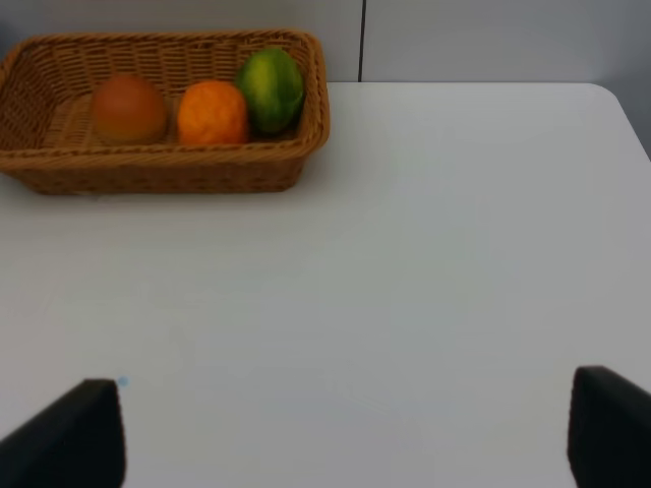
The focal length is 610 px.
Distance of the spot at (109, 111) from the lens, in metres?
~0.533 m
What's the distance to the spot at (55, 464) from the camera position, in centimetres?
~9.4 cm
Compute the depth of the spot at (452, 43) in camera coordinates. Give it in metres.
~0.623 m
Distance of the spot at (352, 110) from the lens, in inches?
~24.7 in
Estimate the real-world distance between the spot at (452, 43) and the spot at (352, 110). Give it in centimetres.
~12.0 cm
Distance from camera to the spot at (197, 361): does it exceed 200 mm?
Yes
